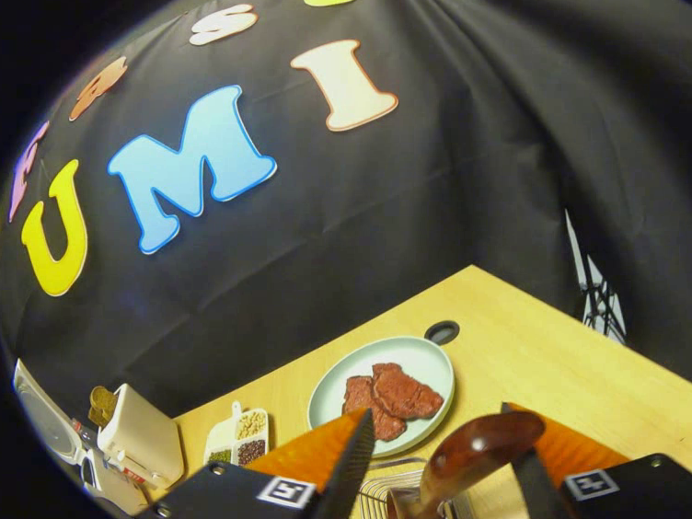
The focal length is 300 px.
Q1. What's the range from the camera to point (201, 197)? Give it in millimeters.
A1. The depth is 575 millimeters.

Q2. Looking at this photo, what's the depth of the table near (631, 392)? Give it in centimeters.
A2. Somewhere near 14.8 centimeters.

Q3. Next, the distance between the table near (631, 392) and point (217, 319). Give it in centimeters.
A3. About 71.2 centimeters apart.

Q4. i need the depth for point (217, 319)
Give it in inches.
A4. It's 23.7 inches away.

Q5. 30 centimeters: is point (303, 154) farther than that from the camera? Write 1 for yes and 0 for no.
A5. 1

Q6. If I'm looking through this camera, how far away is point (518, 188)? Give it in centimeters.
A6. 55.6 centimeters, roughly.

